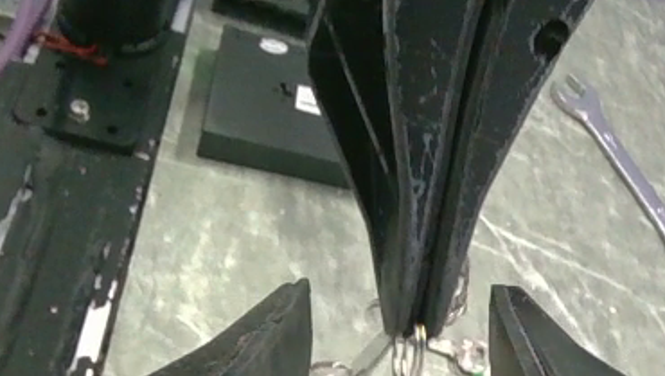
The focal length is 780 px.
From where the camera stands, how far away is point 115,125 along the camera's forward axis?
0.495 metres

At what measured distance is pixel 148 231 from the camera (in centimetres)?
46.7

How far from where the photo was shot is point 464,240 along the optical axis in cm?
17.6

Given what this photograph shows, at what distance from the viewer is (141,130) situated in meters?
0.505

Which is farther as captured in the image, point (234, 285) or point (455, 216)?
point (234, 285)

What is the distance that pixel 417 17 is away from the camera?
5.91 inches

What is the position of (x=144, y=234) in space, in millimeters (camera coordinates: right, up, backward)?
(-106, -27, -466)

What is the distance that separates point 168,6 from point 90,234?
0.534ft

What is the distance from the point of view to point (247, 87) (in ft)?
1.721

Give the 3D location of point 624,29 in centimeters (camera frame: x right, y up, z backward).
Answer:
(29.1, 15.8, -75.0)

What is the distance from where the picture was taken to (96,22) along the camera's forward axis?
50.2 cm

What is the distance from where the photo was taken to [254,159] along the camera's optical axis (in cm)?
50.8

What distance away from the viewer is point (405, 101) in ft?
0.523

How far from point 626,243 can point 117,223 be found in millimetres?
363

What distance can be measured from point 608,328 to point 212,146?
29.2cm

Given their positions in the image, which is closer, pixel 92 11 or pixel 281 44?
pixel 92 11

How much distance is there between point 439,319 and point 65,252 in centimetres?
30.9

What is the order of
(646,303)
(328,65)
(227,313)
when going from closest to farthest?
(328,65), (227,313), (646,303)

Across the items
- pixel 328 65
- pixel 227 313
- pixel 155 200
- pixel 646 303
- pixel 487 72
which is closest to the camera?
pixel 487 72

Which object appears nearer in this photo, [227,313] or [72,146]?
[227,313]

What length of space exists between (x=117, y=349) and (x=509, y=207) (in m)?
0.286

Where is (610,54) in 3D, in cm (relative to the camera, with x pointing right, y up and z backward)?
(26.4, 12.6, -71.7)

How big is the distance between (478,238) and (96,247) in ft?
0.808
